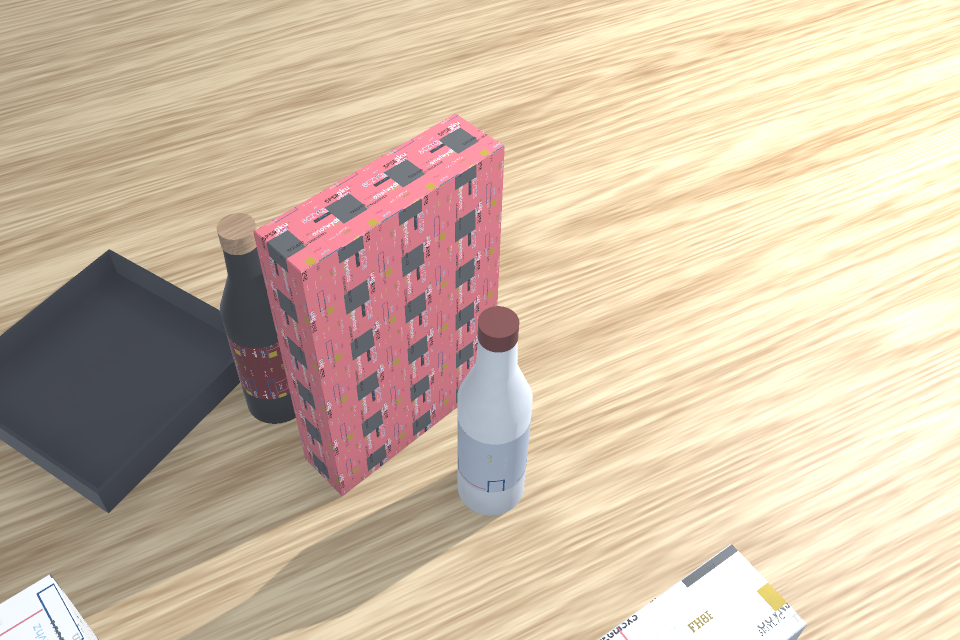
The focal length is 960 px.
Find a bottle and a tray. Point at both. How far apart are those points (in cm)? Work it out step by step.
Bottle: pixel (494, 418), depth ≈ 74.4 cm
Tray: pixel (111, 377), depth ≈ 94.1 cm
Offset across the image ≈ 37.1 cm
Depth offset = 94.1 - 74.4 = 19.7 cm
Distance = √(offset across the image² + depth offset²) = √(37.1² + 19.7²) = 42.0 cm
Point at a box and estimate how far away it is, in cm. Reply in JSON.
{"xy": [385, 295], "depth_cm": 72.7}
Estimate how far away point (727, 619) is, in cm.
61.8
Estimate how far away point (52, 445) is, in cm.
89.0
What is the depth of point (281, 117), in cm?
120.9
